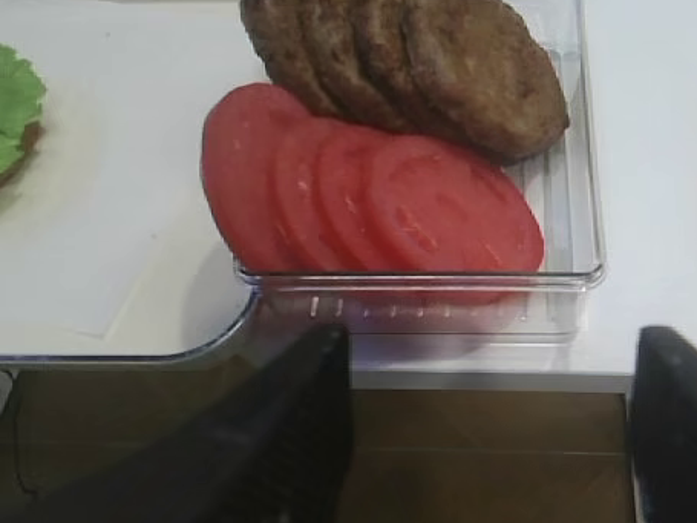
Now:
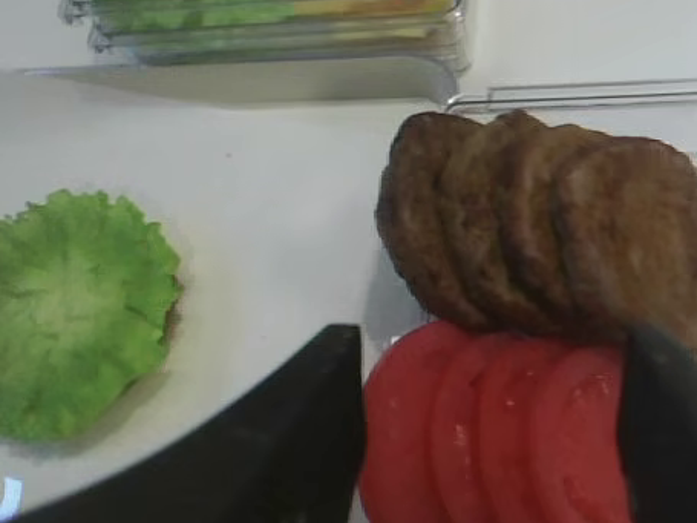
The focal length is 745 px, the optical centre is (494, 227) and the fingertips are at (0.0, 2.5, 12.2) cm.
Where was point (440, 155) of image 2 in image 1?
out of view
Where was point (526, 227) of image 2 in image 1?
[376, 24]
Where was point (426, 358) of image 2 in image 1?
[274, 113]
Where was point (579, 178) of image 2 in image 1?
out of view
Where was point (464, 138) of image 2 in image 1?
out of view
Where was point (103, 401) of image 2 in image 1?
out of view
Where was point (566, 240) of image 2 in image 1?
[410, 34]
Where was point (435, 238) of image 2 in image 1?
[294, 29]
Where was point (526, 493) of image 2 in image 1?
[361, 216]
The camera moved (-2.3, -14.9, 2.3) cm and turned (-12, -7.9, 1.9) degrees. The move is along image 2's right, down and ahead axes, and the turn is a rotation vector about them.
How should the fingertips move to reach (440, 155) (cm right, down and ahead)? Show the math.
Same point in image 1: out of view, so can't triangulate
Depth ≈ 28.8 cm
Right of the camera = (x - centre x) × depth / focal length = (440 - 494) × 28.8 / 745 = -2.1 cm
Down from the camera = (y - centre y) × depth / focal length = (155 - 227) × 28.8 / 745 = -2.8 cm
From the fingertips = (right, down, depth) - fingertips = (-2.1, -2.8, 28.8) - (0.0, 2.5, 12.2) = (-2.1, -5.3, 16.6) cm
Would the fingertips close on that exact spot? no
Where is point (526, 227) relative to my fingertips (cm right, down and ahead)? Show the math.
Same point in image 1: (376, 24)
Lens distortion: small
With the camera's turn undone = (376, 24) rotated by (12, 7.9, -1.9) degrees = (465, -150)
Parallax in y = -150 - 227 = -377 px
Pixels from centre = -150 - 227 = -377 px
Depth = (focal length × move down - pixels from centre × move ahead) / parallax = (745 × (-14.9) - (-377) × 2.3) / (-377) = (-11100.5 - (-867.1)) / (-377) = -10233.4 / (-377) = 27.1 cm
Right of the camera = (x - centre x) × depth / focal length = (526 - 494) × 27.1 / 745 = 1.2 cm
Down from the camera = (y - centre y) × depth / focal length = (227 - 227) × 27.1 / 745 = 0.0 cm
From the fingertips = (right, down, depth) - fingertips = (1.2, 0.0, 27.1) - (0.0, 2.5, 12.2) = (1.2, -2.5, 14.9) cm
Would the fingertips close on that exact spot? no
